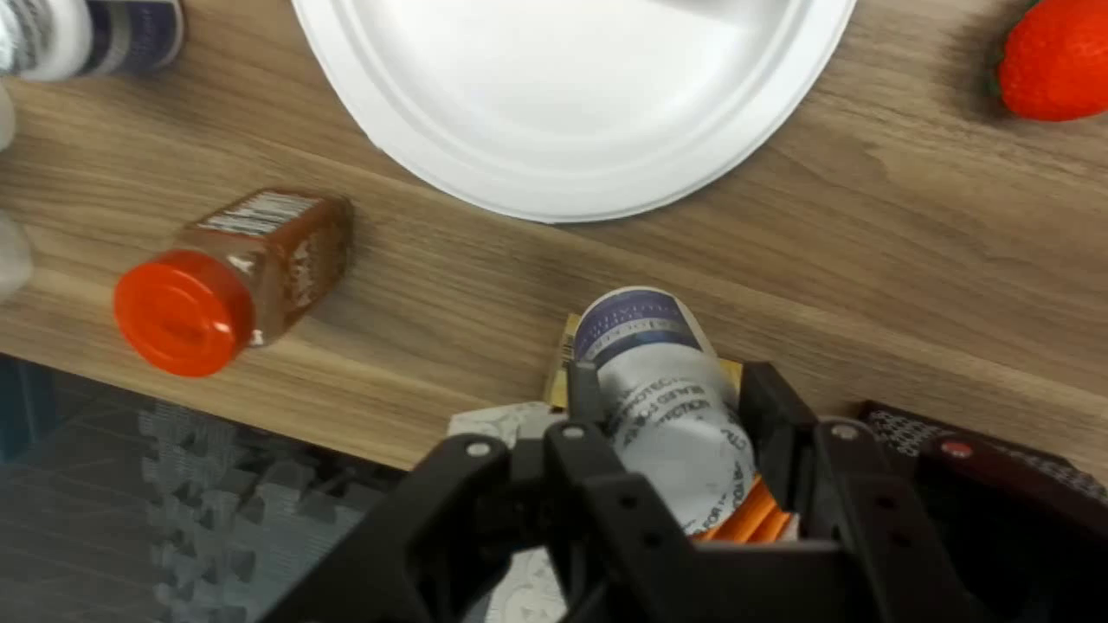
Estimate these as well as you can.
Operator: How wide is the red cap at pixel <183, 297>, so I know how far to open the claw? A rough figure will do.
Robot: 44 mm.
